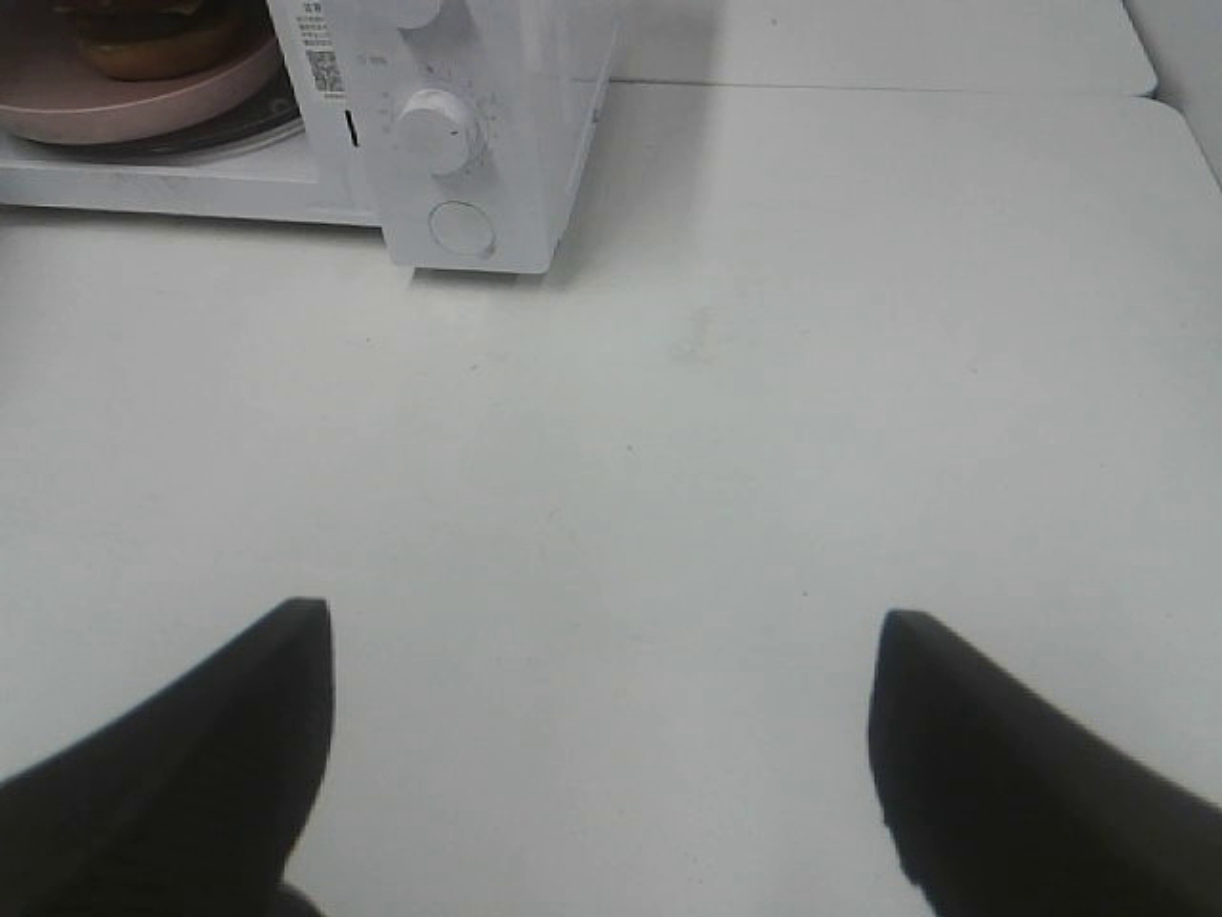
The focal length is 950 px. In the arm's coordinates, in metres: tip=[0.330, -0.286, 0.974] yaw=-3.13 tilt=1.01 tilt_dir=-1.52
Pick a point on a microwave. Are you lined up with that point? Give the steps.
Microwave: at (430, 123)
Spot straight below the gripper: below the image
Offset right in the image ≈ -0.088 m
Offset up in the image ≈ 0.339 m
Image right, in the arm's axes = (cos(yaw), sin(yaw)) = (cos(-3.13), sin(-3.13)) = (-1.000, -0.012)
Image up, in the arm's axes = (-sin(yaw), cos(yaw)) = (0.012, -1.000)
Move = offset right × image right + offset up × image up = -0.088 × (-1.000, -0.012) + 0.339 × (0.012, -1.000) = (0.092, -0.338) m
New position = tip + move = (0.330, -0.286) + (0.092, -0.338) = (0.422, -0.624) m
Length of the move = √(0.092² + (-0.338)²) = 0.350 m
Lined up (within 0.02 m)? 0.350 ≥ 0.02, so no
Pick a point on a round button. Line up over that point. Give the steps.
Round button: at (461, 228)
Spot straight below the gripper: below the image
Offset right in the image ≈ -0.086 m
Offset up in the image ≈ 0.346 m
Image right, in the arm's axes = (cos(yaw), sin(yaw)) = (cos(-3.13), sin(-3.13)) = (-1.000, -0.012)
Image up, in the arm's axes = (-sin(yaw), cos(yaw)) = (0.012, -1.000)
Move = offset right × image right + offset up × image up = -0.086 × (-1.000, -0.012) + 0.346 × (0.012, -1.000) = (0.090, -0.345) m
New position = tip + move = (0.330, -0.286) + (0.090, -0.345) = (0.420, -0.631) m
Length of the move = √(0.090² + (-0.345)²) = 0.357 m
Lined up already (within 0.02 m)? 0.357 ≥ 0.02, so no
